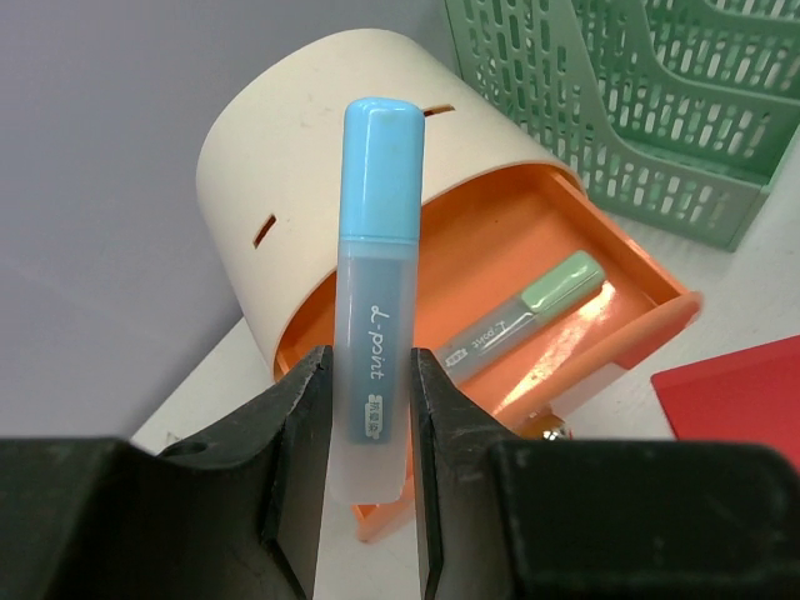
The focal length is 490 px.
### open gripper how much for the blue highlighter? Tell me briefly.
Best guess: 0.9 inches.

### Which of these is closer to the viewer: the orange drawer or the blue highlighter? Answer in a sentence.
The blue highlighter is the nearer one.

